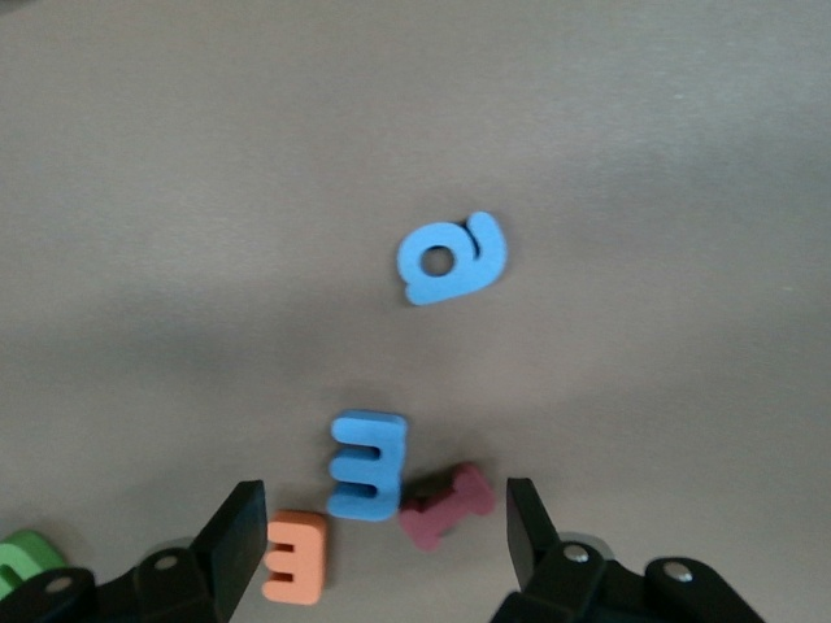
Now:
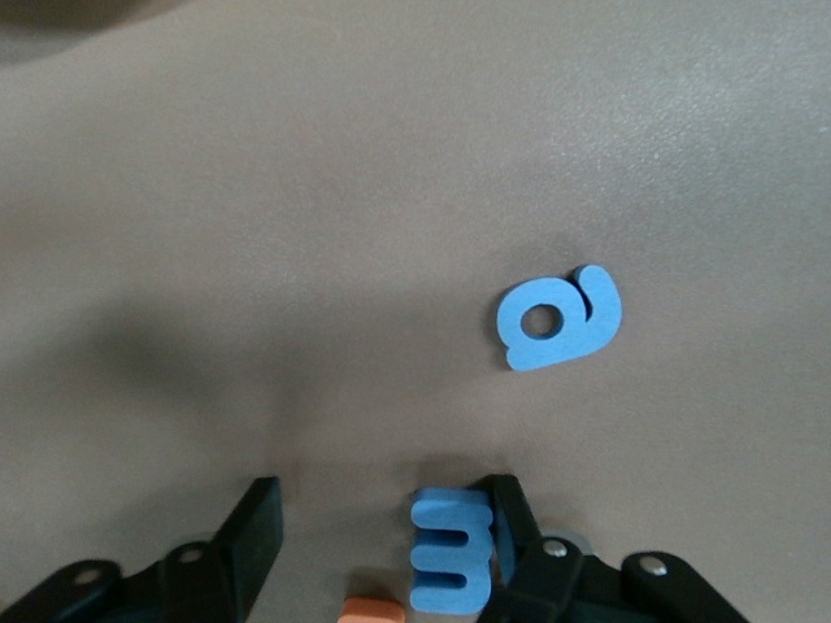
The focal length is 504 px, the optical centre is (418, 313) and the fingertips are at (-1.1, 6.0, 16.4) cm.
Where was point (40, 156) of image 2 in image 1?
out of view
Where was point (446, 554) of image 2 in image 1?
[361, 467]
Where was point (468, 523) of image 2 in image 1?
[381, 440]
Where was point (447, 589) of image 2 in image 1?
[360, 498]
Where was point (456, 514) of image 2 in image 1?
[371, 432]
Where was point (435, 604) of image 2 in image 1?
[349, 510]
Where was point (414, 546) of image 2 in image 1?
[334, 458]
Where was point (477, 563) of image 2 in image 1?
[387, 476]
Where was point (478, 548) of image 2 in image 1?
[389, 463]
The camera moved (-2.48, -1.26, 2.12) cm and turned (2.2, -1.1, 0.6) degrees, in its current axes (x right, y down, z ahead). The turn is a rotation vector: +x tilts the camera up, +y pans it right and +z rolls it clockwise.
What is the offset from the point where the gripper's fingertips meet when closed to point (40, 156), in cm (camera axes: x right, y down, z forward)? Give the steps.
Match in image 1: out of view, so can't triangulate
Depth: about 14.9 cm
Right of the camera = (x - centre x) * depth / focal length = (40 - 418) * 14.9 / 504 = -11.2 cm
Down from the camera = (y - centre y) * depth / focal length = (156 - 313) * 14.9 / 504 = -4.6 cm
From the fingertips = (right, down, depth) - fingertips = (-11.2, -4.6, 14.9) - (-1.1, 6.0, 16.4) = (-10.1, -10.6, -1.5) cm
Between the fingers? no
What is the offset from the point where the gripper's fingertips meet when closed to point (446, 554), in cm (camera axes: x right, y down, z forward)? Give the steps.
Match in image 1: (361, 467)
Lens distortion: small
Without the rotation = (361, 467) rotated by (-2.2, 1.1, -0.6) degrees = (372, 489)
Shift in x = 372 - 446 = -74 px
Pixels from centre = 372 - 418 = -46 px
Depth = (focal length * move right - pixels from centre * move ahead) / shift = (504 * (-2.48) - (-46) * 2.12) / (-74) = (-1249.92 - (-97.52)) / (-74) = -1152.4 / (-74) = 15.6 cm
Right of the camera = (x - centre x) * depth / focal length = (446 - 418) * 15.6 / 504 = 0.9 cm
Down from the camera = (y - centre y) * depth / focal length = (554 - 313) * 15.6 / 504 = 7.5 cm
From the fingertips = (right, down, depth) - fingertips = (0.9, 7.5, 15.6) - (-1.1, 6.0, 16.4) = (2.0, 1.5, -0.8) cm
Between the fingers? maybe
